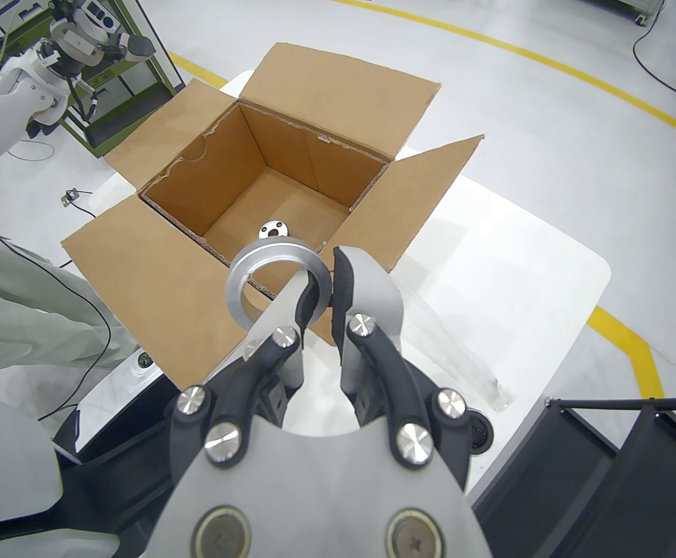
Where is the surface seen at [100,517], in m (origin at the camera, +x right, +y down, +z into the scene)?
(-0.495, 0.531, 0.470)

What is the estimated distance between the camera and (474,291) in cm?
40.2

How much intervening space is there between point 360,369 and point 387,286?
35 mm

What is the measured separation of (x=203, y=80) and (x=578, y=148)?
7.796 ft

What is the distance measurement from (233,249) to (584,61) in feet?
7.954

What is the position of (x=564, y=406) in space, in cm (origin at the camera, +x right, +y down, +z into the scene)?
(71.4, 41.4, 70.6)

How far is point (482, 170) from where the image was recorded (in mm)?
1188

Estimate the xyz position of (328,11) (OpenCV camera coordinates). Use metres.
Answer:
(-0.013, -2.096, 1.904)

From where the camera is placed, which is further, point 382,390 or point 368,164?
point 368,164

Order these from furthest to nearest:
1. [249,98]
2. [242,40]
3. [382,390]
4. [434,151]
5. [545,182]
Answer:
[242,40] → [545,182] → [249,98] → [434,151] → [382,390]

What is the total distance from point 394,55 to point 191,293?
6.703 ft

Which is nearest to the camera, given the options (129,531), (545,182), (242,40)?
(129,531)

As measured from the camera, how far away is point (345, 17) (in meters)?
1.843

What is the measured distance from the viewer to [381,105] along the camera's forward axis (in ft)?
1.086

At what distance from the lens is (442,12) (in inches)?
68.40

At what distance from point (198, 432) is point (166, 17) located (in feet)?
12.109

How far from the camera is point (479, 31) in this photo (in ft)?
5.272

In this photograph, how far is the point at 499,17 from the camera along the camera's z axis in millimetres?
1650

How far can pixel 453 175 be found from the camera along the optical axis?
0.207 meters

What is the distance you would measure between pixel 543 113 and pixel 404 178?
1.665 meters

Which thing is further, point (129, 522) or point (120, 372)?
point (120, 372)

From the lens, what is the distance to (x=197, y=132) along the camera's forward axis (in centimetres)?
40.3
